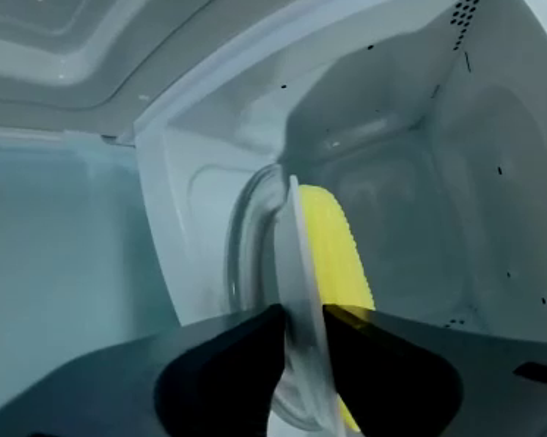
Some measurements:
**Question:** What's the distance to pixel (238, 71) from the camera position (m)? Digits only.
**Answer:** 0.086

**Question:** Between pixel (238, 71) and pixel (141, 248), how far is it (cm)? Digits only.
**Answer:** 11.3

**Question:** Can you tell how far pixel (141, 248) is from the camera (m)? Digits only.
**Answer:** 0.129

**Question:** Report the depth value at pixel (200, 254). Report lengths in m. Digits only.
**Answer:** 0.109

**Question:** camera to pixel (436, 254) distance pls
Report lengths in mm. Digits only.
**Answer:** 241

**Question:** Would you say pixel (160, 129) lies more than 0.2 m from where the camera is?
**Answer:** No

